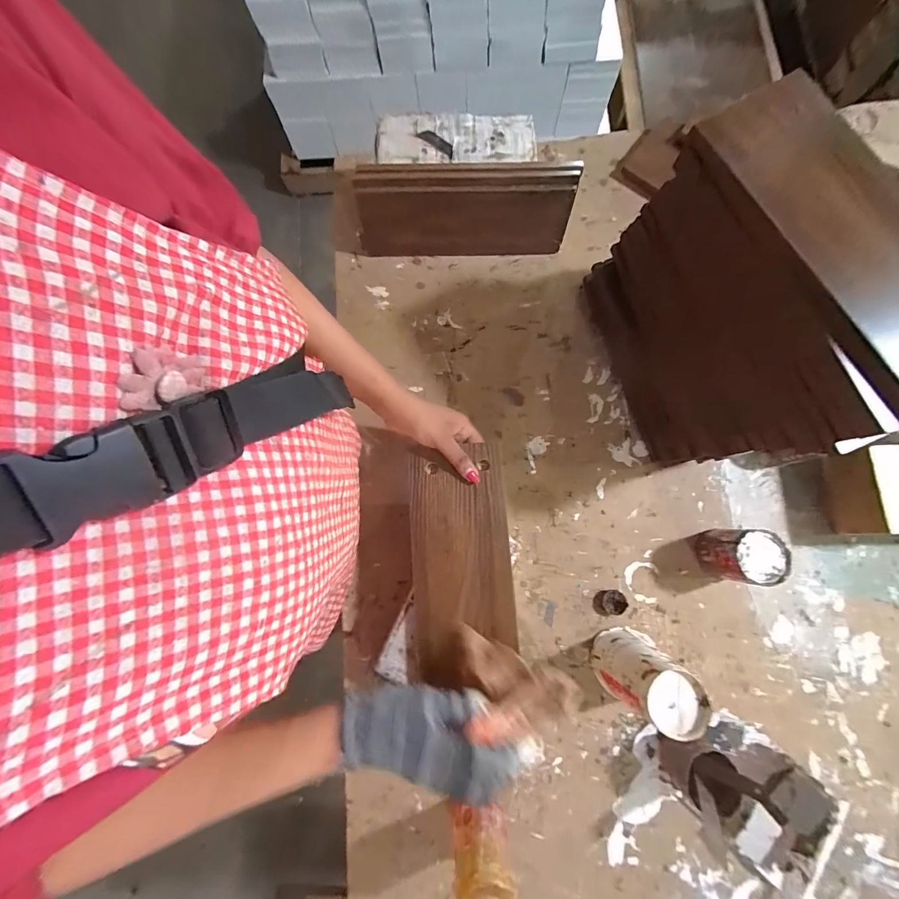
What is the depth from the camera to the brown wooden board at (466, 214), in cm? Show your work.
Edge pixels: (355, 208), (572, 207)
True size across the line of sight ≈ 30.9 cm
Size in pixels = sqrt((572 - 355)^2 + (208 - 207)^2) = 217 px
Focal length ≈ 380 px
Depth = focal length * true size / size in pixels = 380 * 30.9 / 217 = 54.1 cm
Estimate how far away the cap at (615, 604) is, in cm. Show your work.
Edge pixels: (615, 589), (615, 616)
True size across the line of sight ≈ 3.5 cm
Size in pixels = 616 - 589 = 27 px
Depth = focal length * true size / size in pixels = 380 * 3.5 / 27 = 49.3 cm
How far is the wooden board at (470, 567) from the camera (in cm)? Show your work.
Edge pixels: (473, 444), (481, 691)
True size across the line of sight ≈ 28.8 cm
Size in pixels = sqrt((481 - 473)^2 + (691 - 444)^2) = 247 px
Depth = focal length * true size / size in pixels = 380 * 28.8 / 247 = 44.3 cm
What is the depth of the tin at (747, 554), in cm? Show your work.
Edge pixels: (693, 553), (791, 555)
True size across the line of sight ≈ 12.4 cm
Size in pixels = sqrt((791 - 693)^2 + (555 - 553)^2) = 98 px
Depth = focal length * true size / size in pixels = 380 * 12.4 / 98 = 48.1 cm
